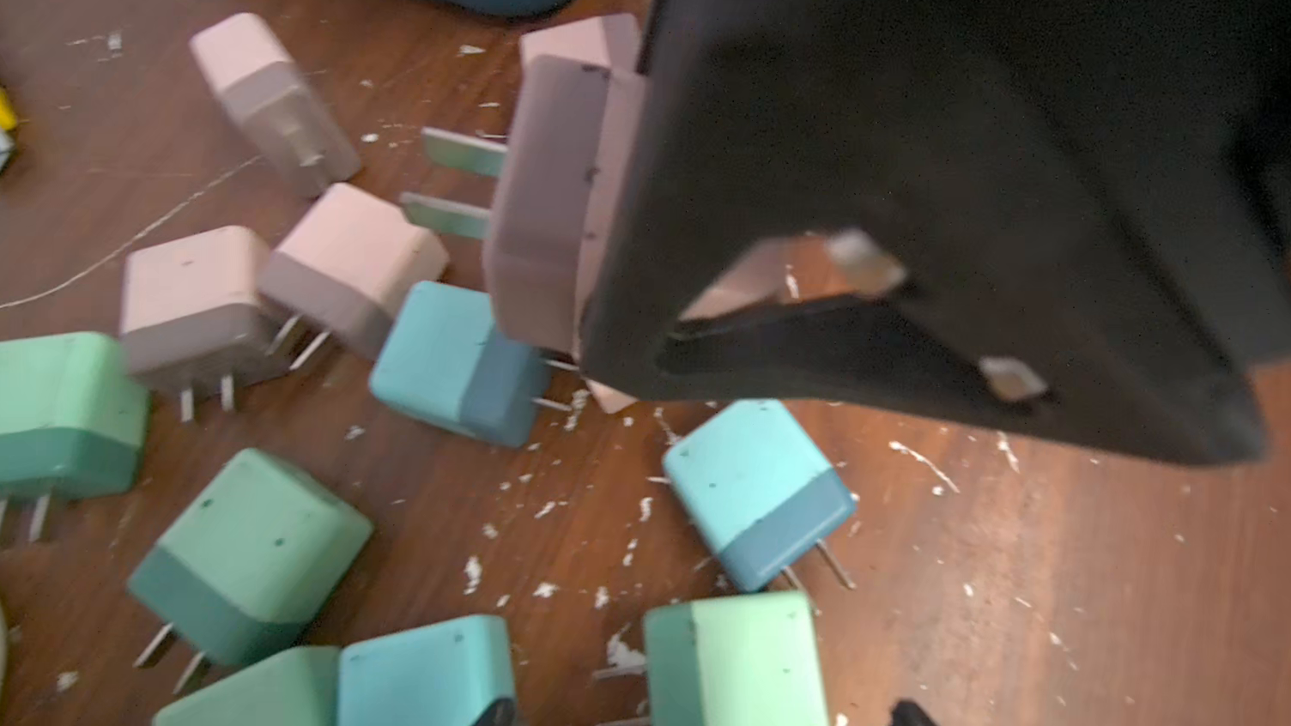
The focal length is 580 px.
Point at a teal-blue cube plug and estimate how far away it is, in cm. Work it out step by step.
Position in the image: (451, 372)
Opposite edges: (390, 333), (542, 391)
Size in the image = sqrt((542 - 390)^2 + (391 - 333)^2) = 163 px
True size: about 5.0 cm
Depth = focal length * true size / size in the image = 580 * 5.0 / 163 = 17.8 cm
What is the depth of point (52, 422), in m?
0.17
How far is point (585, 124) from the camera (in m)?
0.08
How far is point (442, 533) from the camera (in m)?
0.19
